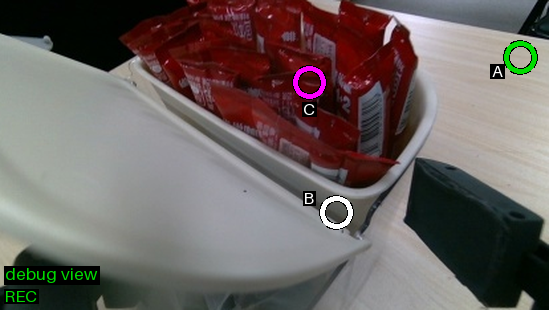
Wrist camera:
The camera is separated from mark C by 10.8 centimeters.
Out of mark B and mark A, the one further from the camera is mark A.
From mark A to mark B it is 35.7 centimeters.
